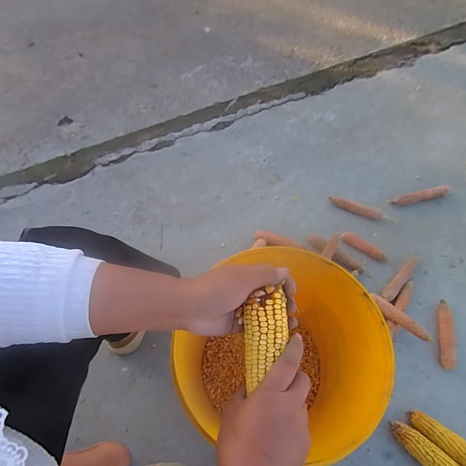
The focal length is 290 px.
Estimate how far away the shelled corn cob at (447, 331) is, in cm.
73.6
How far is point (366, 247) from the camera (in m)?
0.822
